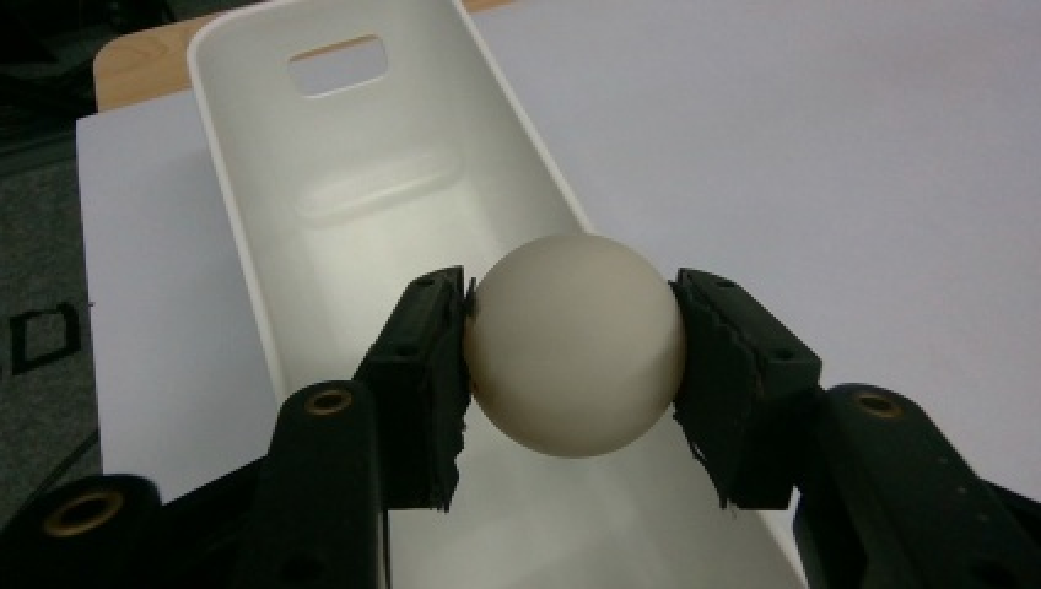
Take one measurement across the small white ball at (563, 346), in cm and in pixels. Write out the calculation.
Real size ≈ 3.7 cm
Edge pixels: (465, 346), (683, 346)
Size in the image = 683 - 465 = 218 px
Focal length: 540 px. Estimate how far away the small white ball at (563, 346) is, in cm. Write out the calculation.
Depth = focal length × real size / size in the image = 540 × 3.7 / 218 = 9.2 cm
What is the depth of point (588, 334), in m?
0.083
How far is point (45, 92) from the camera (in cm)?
108.4
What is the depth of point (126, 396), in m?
0.230
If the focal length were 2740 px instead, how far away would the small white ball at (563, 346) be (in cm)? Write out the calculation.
Depth = focal length × real size / size in the image = 2740 × 3.7 / 218 = 46.5 cm
